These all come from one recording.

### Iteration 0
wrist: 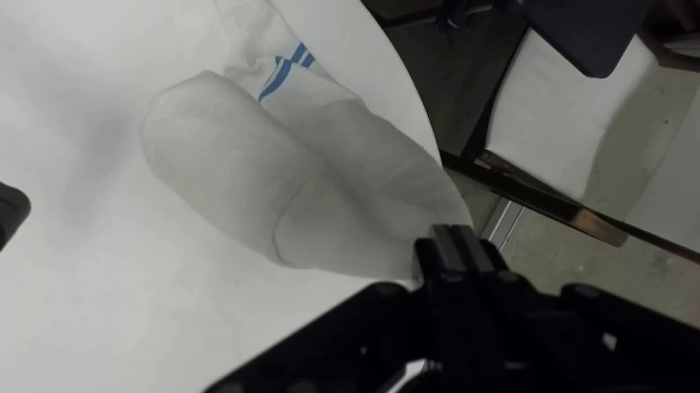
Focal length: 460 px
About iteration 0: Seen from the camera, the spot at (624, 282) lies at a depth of 1755mm.

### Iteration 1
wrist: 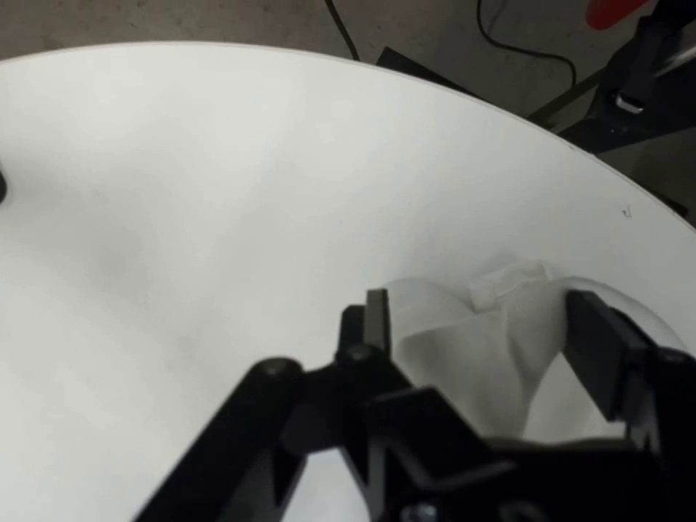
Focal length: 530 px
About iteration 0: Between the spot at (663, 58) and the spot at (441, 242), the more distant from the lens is the spot at (663, 58).
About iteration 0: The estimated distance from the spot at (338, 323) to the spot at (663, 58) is 1284mm.
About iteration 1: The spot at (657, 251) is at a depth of 284mm.
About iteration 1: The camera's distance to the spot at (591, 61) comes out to 1066mm.
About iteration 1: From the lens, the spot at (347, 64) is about 288mm away.
